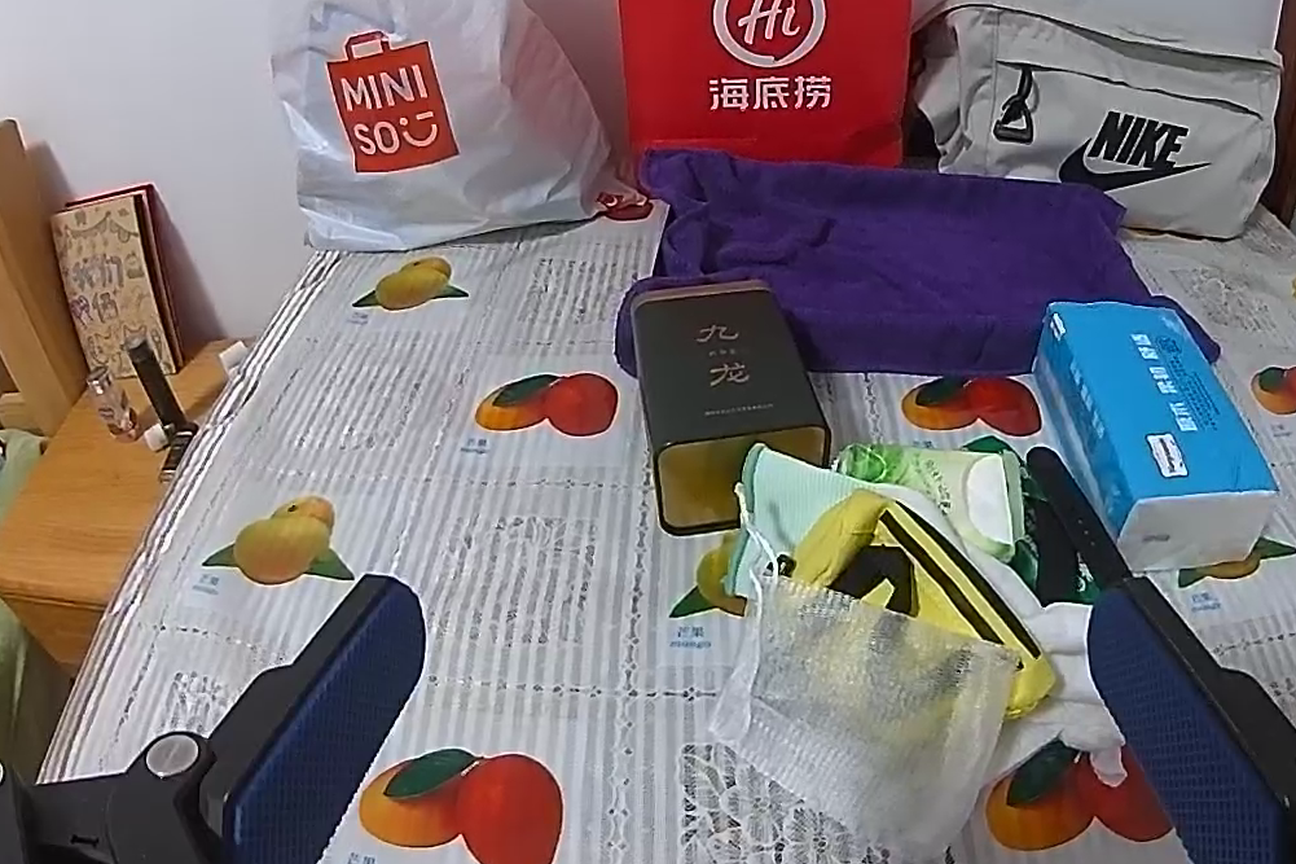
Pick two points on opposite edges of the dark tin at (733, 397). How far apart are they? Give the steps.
Actual size: about 8.0 cm
Opposite edges: (643, 415), (811, 383)
Apparent size = sqrt((811 - 643)^2 + (415 - 383)^2) = 171 px
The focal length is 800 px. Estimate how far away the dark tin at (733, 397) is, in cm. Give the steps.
Distance from the camera = focal length * actual size / apparent size = 800 * 8.0 / 171 = 37.4 cm
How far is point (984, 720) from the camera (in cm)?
25.6
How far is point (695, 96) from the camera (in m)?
0.607
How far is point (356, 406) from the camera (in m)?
0.445
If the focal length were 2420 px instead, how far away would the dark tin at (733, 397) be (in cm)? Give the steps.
Distance from the camera = focal length * actual size / apparent size = 2420 * 8.0 / 171 = 113.2 cm
